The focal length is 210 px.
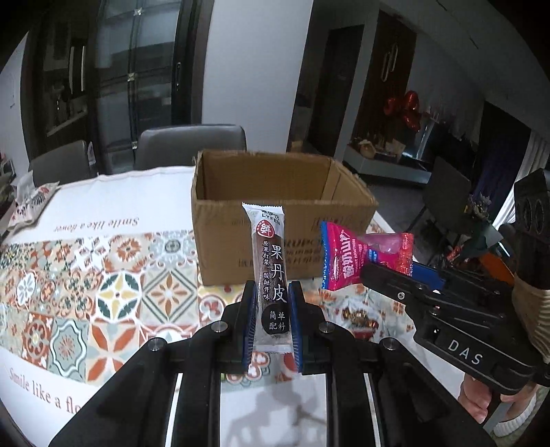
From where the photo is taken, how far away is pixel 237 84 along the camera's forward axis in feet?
3.357

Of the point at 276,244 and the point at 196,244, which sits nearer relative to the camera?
the point at 276,244

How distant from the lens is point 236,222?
22.0 centimetres

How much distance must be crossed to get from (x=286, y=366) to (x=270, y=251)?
18.4cm

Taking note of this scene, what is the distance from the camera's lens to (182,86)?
992 millimetres

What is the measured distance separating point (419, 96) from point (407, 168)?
109.4 cm

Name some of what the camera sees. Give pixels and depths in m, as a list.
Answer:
- bench (113, 296): 0.250 m
- long brown fruit-leather bar (270, 275): 0.118 m

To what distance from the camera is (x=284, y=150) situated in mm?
1421

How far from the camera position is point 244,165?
12.82 inches

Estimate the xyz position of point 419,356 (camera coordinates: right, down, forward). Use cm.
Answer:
(23.7, 19.8, 23.7)

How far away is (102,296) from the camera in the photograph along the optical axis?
0.795 feet

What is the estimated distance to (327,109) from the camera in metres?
2.694

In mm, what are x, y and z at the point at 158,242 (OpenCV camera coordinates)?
(-209, 16, 347)

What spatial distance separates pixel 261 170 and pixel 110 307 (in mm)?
327

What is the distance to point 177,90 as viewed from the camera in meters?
1.003

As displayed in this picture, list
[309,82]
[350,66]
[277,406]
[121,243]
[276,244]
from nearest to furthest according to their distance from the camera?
[276,244], [277,406], [121,243], [350,66], [309,82]

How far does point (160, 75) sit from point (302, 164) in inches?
50.46

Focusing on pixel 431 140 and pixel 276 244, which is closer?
pixel 276 244
